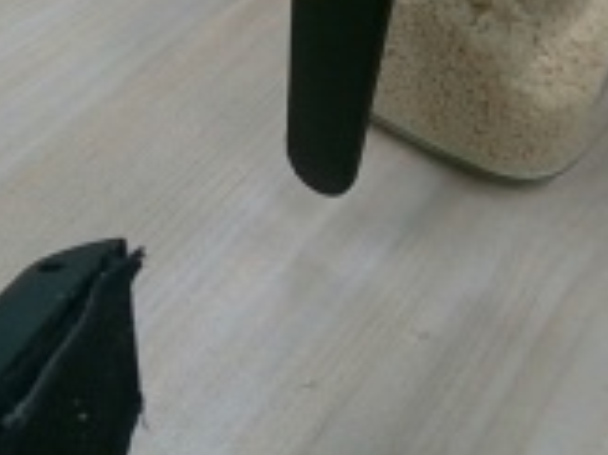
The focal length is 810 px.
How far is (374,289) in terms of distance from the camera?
0.17m

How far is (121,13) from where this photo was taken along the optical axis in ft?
0.72

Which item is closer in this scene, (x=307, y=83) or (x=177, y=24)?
(x=307, y=83)

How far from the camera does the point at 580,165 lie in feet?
0.61

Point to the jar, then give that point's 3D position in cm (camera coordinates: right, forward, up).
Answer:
(516, 20), at (4.1, 15.4, 4.0)

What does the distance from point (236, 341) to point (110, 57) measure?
8.9 cm

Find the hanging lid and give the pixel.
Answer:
(341, 20)

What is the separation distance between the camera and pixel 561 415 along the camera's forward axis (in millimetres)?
149

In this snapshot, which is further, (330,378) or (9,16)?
(9,16)

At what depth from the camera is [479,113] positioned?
6.71 inches

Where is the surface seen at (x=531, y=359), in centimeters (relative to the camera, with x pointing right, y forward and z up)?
(4.5, 15.6, -2.6)

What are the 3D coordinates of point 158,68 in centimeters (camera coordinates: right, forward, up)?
(-3.6, 20.6, 4.0)

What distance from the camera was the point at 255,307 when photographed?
164mm

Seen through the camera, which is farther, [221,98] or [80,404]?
[221,98]

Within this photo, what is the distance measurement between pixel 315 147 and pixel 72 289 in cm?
7.4

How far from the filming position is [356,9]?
4.97 inches

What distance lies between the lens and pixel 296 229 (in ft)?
0.58

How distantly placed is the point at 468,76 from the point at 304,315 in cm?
6.0

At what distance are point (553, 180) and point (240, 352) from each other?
0.08 meters
